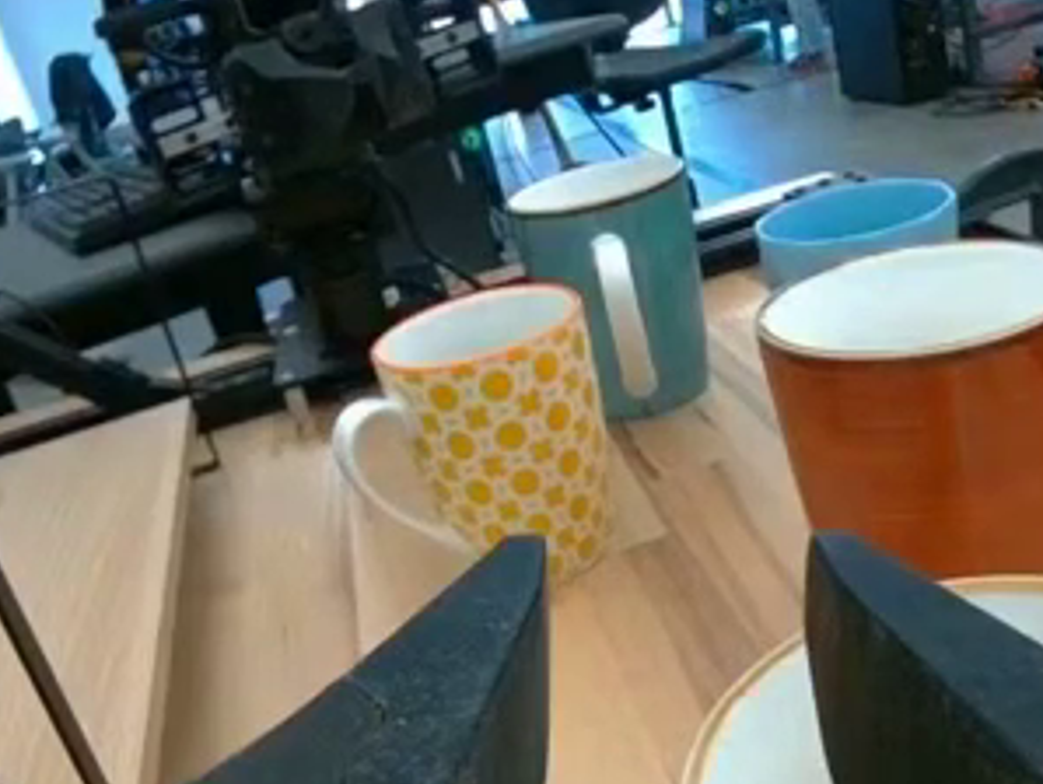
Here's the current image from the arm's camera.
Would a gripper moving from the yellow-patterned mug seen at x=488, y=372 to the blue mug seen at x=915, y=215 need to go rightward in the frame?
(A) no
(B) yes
B
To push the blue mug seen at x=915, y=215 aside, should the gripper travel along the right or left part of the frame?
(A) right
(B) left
A
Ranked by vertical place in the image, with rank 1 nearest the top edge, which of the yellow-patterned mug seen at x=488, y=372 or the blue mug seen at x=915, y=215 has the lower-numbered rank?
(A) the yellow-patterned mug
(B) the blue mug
B
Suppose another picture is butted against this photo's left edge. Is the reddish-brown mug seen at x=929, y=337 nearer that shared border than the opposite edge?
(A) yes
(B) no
B
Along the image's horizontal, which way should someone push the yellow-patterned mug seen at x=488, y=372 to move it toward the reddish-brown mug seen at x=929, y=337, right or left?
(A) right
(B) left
A
